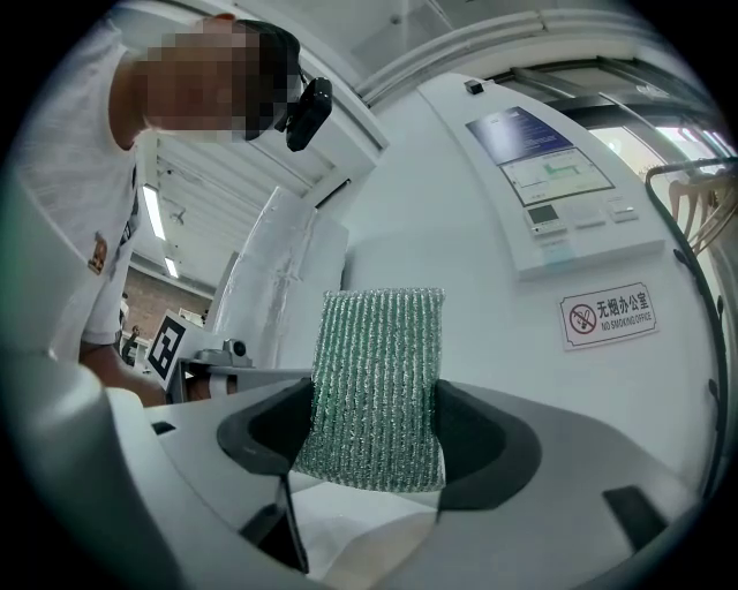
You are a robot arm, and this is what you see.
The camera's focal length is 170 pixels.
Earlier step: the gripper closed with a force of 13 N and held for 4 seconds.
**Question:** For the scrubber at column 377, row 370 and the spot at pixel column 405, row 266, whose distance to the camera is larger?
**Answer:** the spot at pixel column 405, row 266

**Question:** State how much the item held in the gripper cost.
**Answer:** I can't tell its price from the photo.

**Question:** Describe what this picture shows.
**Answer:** A fisheye view shows a gripper with dark jaws holding a shiny green and silver ribbed pad in a white-walled room, with a person whose face is pixelated leaning in at the left and a no-smoking sign on the wall.

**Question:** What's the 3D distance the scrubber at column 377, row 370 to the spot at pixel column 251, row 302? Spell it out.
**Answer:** nineteen inches

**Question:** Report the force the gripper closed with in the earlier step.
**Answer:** The gripper closed with a force of 13 N.

